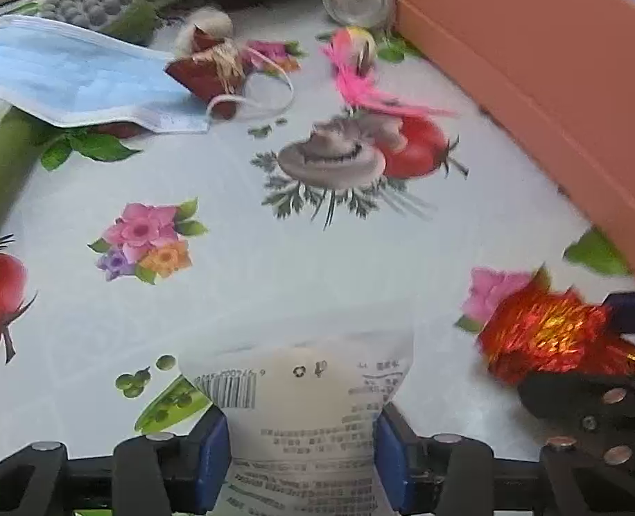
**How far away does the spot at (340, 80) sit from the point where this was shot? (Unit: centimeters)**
35.1 centimeters

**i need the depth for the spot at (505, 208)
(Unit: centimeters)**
27.3 centimeters

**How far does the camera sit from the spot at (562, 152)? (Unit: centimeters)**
27.4 centimeters

